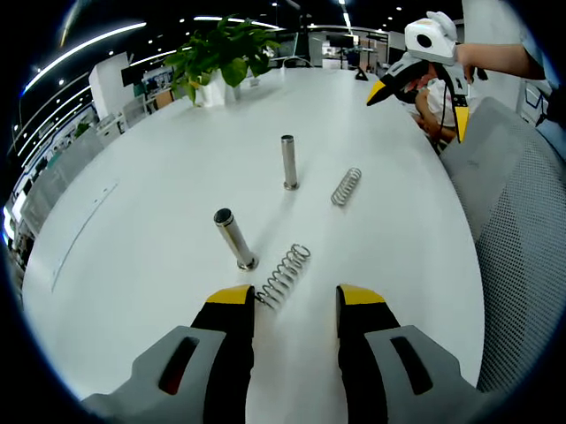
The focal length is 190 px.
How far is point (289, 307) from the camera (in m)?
0.11
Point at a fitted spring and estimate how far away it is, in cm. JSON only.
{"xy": [284, 277], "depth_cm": 13.0}
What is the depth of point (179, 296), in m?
0.12
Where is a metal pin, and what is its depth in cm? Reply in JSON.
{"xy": [246, 261], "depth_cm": 13.0}
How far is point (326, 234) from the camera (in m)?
0.15
